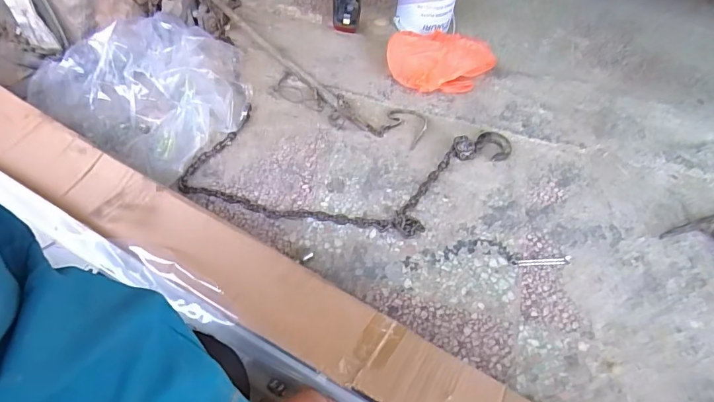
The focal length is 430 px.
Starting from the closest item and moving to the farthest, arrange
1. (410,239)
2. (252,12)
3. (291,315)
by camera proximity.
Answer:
(291,315) < (410,239) < (252,12)

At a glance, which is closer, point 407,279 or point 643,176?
point 407,279

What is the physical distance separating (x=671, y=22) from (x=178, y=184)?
139.3cm

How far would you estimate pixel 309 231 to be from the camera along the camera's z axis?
786 millimetres

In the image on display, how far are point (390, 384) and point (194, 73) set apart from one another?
0.715 meters

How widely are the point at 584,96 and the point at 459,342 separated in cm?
70.1

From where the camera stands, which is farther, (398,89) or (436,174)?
(398,89)

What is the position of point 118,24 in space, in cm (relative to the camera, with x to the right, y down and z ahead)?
(-53.6, -39.5, 95.6)

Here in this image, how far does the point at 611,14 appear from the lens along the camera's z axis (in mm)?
1278

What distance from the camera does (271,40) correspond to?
44.91 inches

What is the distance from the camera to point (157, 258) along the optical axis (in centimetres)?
60.7

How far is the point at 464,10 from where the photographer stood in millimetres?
1249

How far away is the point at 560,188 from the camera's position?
873mm

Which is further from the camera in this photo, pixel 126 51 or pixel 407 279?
pixel 126 51

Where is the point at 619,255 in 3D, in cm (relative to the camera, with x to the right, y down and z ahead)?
(48.7, 10.1, 79.0)

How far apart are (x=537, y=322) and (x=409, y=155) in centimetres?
40.2

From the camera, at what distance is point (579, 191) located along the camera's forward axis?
0.871m

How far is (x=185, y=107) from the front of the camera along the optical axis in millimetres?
902

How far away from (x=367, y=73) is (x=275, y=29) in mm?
325

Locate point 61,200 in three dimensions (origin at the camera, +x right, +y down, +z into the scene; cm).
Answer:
(-48.0, -0.1, 69.3)

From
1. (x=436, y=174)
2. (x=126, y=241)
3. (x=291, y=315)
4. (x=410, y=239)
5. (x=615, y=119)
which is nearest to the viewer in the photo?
(x=291, y=315)

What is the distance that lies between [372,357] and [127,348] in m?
0.294

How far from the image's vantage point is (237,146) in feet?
2.916
